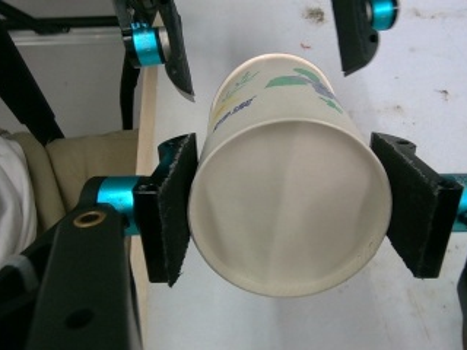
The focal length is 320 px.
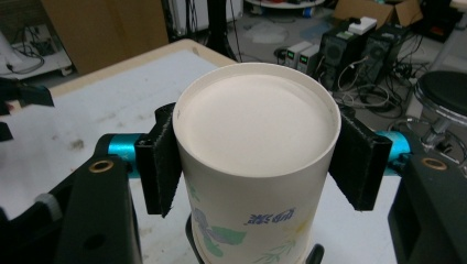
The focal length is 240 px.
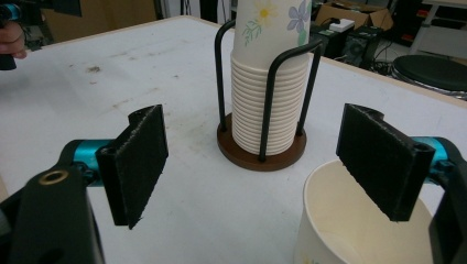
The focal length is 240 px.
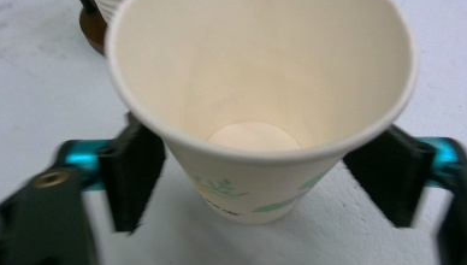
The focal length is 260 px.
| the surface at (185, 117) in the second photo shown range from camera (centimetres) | 9 |
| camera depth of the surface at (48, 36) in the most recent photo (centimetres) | 19 |
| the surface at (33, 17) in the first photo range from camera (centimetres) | 140 |
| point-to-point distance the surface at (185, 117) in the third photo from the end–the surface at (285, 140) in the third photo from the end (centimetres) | 4 |
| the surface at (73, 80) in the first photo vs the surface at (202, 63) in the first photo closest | surface at (202, 63) in the first photo |
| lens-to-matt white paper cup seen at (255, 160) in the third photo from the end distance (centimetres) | 8 |
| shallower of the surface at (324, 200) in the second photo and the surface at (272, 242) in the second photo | surface at (272, 242) in the second photo |
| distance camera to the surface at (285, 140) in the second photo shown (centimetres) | 8 |
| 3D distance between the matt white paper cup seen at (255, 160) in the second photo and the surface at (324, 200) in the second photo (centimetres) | 28 |
